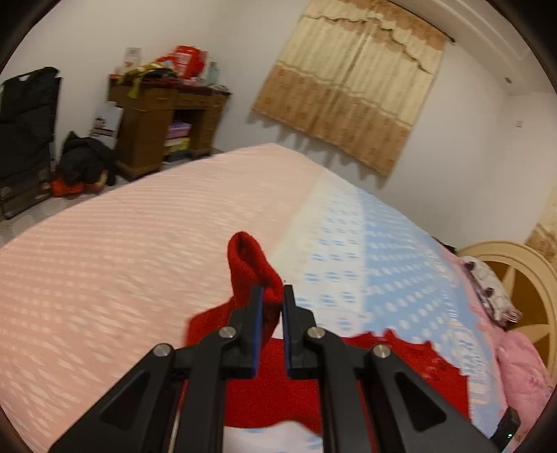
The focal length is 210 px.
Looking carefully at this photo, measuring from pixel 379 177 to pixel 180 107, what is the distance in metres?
1.949

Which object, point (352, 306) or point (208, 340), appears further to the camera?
point (352, 306)

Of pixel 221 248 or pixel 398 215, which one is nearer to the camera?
pixel 221 248

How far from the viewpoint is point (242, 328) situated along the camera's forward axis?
0.078 metres

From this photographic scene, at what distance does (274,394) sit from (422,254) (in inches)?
35.15

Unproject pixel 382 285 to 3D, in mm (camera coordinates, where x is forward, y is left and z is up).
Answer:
(471, -276, -120)

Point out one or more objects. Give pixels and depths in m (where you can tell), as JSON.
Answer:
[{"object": "bed", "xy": [104, 261], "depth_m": 0.227}, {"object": "cream headboard", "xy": [522, 279]}, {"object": "wooden desk", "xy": [157, 118], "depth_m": 1.167}]

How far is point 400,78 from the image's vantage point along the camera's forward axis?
131.6cm

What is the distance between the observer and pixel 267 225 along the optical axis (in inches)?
18.35

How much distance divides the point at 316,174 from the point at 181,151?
55.96 inches

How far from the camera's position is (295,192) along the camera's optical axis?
69.0 cm

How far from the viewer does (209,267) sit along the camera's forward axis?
1.035 feet

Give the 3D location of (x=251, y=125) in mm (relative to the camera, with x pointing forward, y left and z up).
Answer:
(2024, 219, 1189)

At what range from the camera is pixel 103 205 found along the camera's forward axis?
305mm

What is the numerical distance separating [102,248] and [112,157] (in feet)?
4.226

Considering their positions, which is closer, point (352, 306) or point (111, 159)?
point (352, 306)

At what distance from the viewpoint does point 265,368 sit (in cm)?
22.0

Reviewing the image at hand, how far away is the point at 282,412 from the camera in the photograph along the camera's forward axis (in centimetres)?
18.1
